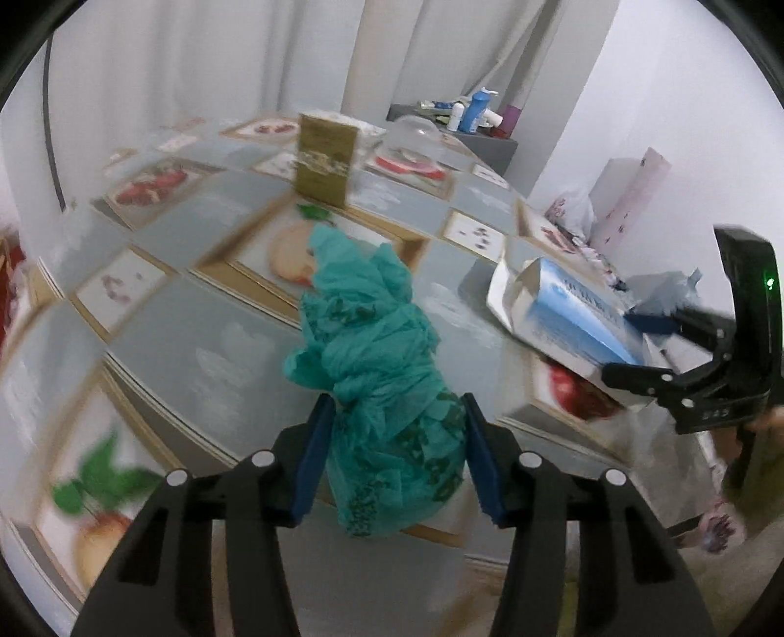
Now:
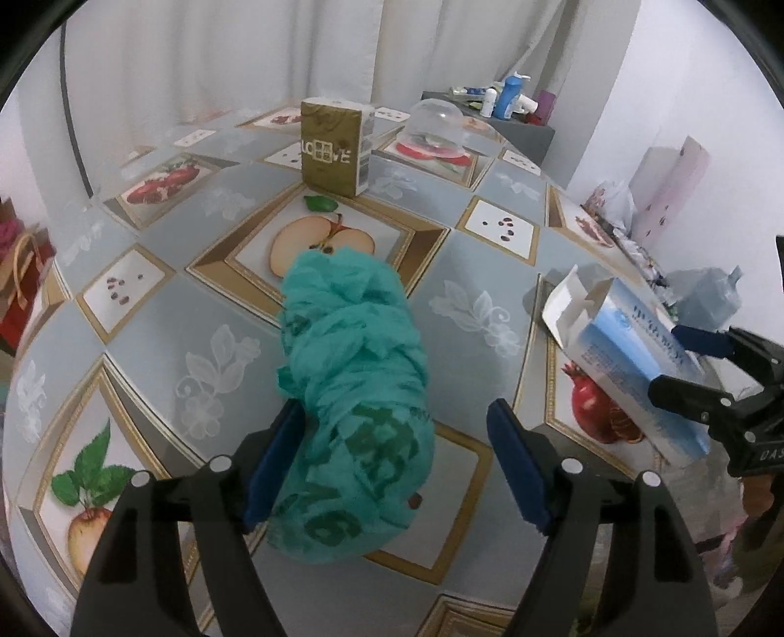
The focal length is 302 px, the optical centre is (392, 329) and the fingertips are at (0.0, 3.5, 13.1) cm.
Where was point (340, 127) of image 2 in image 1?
[337, 140]
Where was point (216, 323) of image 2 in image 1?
[226, 321]
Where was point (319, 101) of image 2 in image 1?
[316, 115]
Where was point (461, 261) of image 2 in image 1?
[445, 266]
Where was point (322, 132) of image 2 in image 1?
[318, 144]
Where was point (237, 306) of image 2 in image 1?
[246, 305]
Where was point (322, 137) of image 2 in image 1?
[318, 149]
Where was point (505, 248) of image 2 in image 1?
[481, 255]
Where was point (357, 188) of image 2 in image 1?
[346, 198]
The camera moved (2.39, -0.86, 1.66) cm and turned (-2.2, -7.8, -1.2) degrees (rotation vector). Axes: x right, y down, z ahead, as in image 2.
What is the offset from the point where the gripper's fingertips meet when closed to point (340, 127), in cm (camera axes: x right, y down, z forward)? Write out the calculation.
Same point in image 1: (337, 140)
Lens distortion: large, but it mostly cancels out here
With the camera's turn undone = (337, 140) rotated by (2.2, 7.8, 1.2) degrees = (382, 126)
Parallax in x = 382 - 340 = 42 px
Pixels from centre = 382 - 392 = -10 px
Depth = (focal length * move right - pixels from centre * move ahead) / parallax = (302 * 2.39 - (-10) * 1.66) / 42 = (721.78 - (-16.6)) / 42 = 738.38 / 42 = 17.6 cm
Right of the camera: about -3.6 cm
Down from the camera: about -14.3 cm
From the fingertips = (right, down, depth) - fingertips = (-3.6, -14.3, 17.6) - (0.0, 3.5, 13.1) = (-3.6, -17.8, 4.5) cm
Would the fingertips close on that exact spot? no
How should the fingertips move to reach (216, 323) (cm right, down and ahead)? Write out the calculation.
Same point in image 1: (226, 321)
Lens distortion: too large to triangulate
Depth by eye: about 14.1 cm
Right of the camera: about -9.4 cm
Down from the camera: about -0.3 cm
From the fingertips = (right, down, depth) - fingertips = (-9.4, -0.3, 14.1) - (0.0, 3.5, 13.1) = (-9.4, -3.8, 1.0) cm
Would the fingertips close on that exact spot? no
